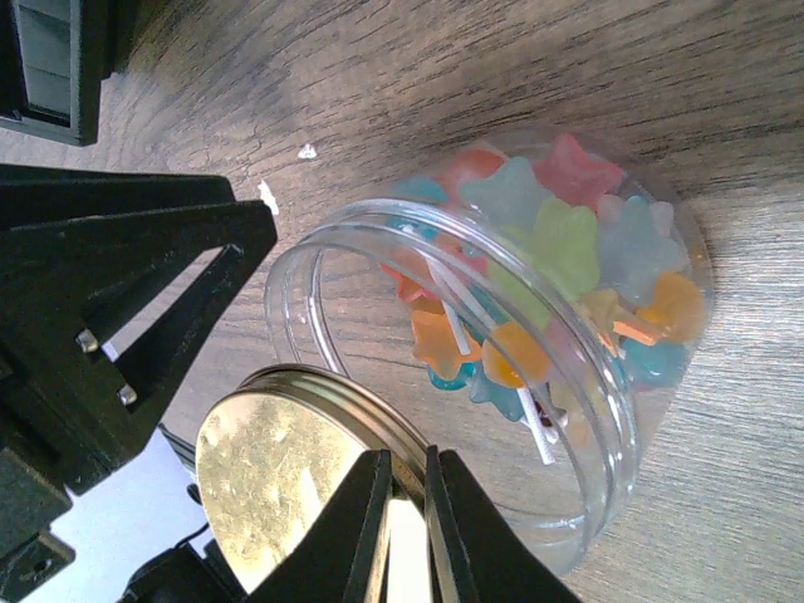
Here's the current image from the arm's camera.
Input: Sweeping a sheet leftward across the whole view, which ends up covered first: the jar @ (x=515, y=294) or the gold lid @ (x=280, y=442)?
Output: The jar.
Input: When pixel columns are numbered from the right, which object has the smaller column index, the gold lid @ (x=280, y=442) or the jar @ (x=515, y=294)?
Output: The jar.
